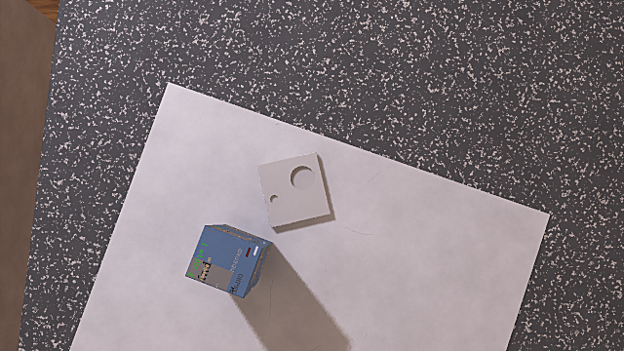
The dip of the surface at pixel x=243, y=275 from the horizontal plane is 0°.
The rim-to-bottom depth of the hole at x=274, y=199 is 0.004 metres.
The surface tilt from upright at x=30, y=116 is 0°.
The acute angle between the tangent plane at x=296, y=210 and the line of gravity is 90°.
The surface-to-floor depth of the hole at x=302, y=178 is 0.006 metres.
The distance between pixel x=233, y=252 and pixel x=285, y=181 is 0.162 metres.
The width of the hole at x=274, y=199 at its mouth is 0.010 metres.
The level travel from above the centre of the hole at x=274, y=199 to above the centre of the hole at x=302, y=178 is 0.040 metres.
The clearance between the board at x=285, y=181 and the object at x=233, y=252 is 0.015 metres.
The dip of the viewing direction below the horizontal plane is 86°.
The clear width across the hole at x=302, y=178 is 0.028 metres.
